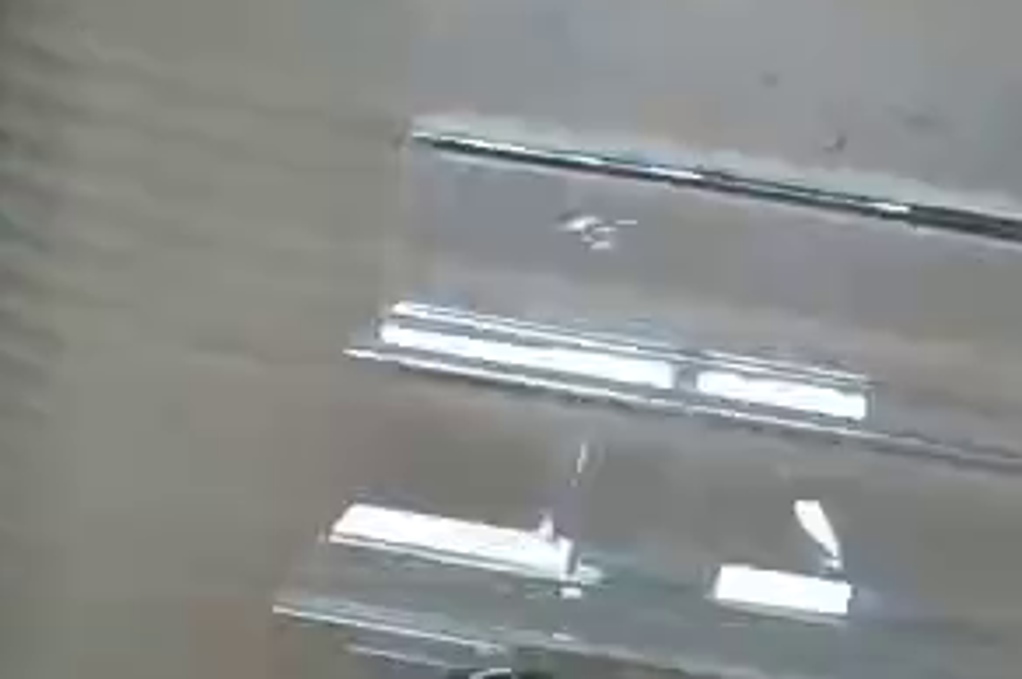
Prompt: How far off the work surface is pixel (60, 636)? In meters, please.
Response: 0.000

